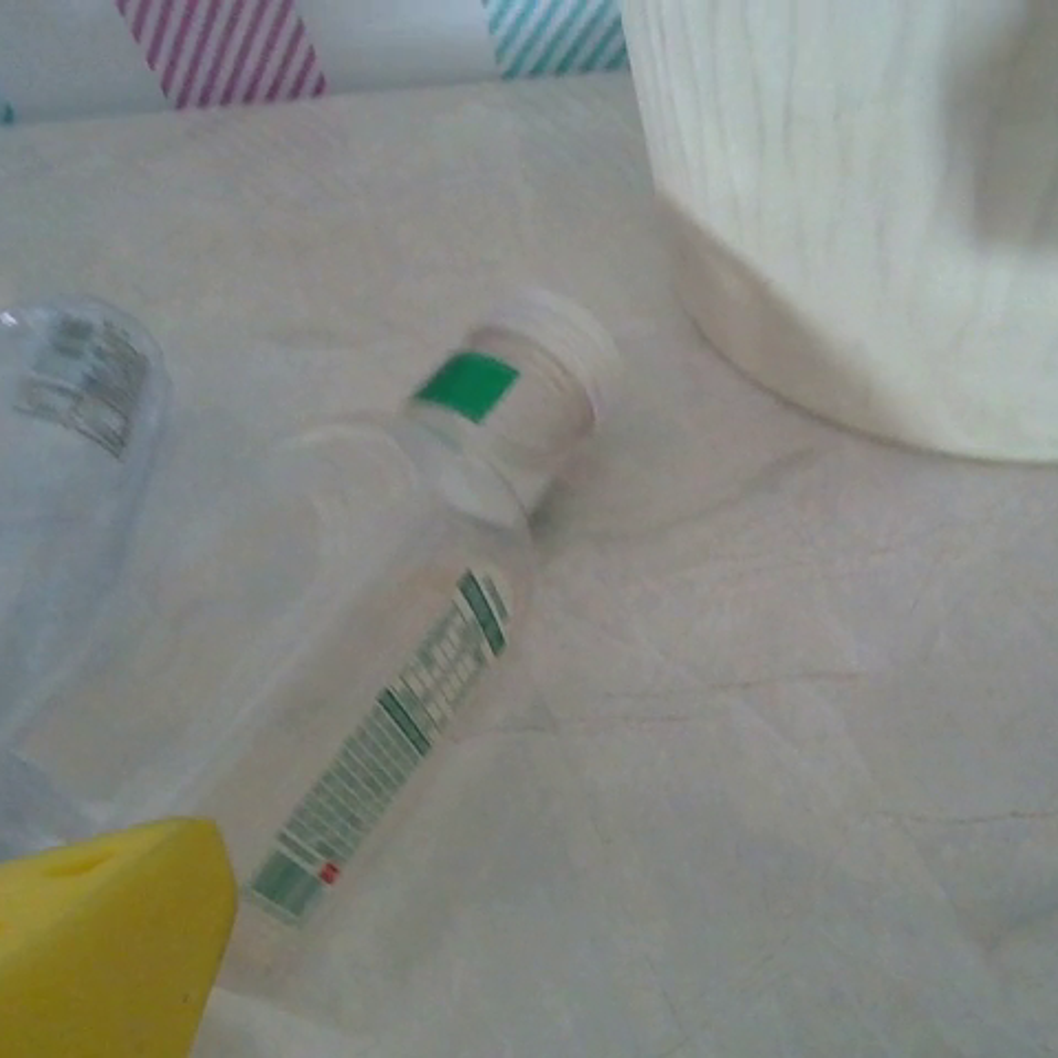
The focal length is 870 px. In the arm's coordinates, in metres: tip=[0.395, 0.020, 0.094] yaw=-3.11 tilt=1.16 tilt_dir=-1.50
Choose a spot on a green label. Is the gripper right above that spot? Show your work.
Green label: at (472, 380)
Where the gripper would land: (704, 1020)
Error right in the picture ≈ -0.045 m
Error up in the picture ≈ 0.123 m
Picture right, in the arm's axes = (cos(yaw), sin(yaw)) = (cos(-3.11), sin(-3.11)) = (-1.000, -0.032)
Picture up, in the arm's axes = (-sin(yaw), cos(yaw)) = (0.032, -1.000)
Move = error right × picture right + error up × picture up = -0.045 × (-1.000, -0.032) + 0.123 × (0.032, -1.000) = (0.049, -0.122) m
Target = tip + move = (0.395, 0.020) + (0.049, -0.122) = (0.444, -0.102) m
Length of the move = √(0.049² + (-0.122)²) = 0.131 m
Lined up (within 0.02 m)? 0.131 ≥ 0.02, so no
